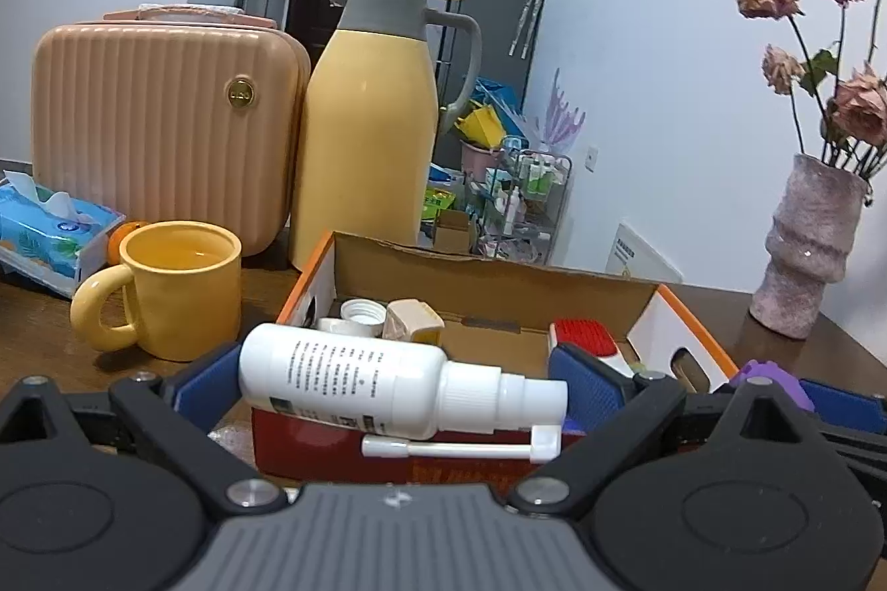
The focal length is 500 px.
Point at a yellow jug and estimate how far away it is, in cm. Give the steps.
Location: (366, 116)
Edge pixels: (302, 112), (435, 134)
Apparent span = √((435 - 302)² + (134 - 112)²) = 135 px
Physical span ≈ 13.1 cm
Distance = focal length · physical span / apparent span = 500 · 13.1 / 135 = 48.5 cm
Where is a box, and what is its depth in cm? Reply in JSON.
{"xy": [601, 292], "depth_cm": 44.2}
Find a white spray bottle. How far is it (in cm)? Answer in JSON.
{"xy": [376, 385], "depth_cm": 12.4}
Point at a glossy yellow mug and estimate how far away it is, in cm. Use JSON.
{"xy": [170, 292], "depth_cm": 30.9}
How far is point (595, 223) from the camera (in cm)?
172.3
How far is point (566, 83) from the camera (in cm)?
219.8
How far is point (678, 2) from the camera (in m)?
1.237
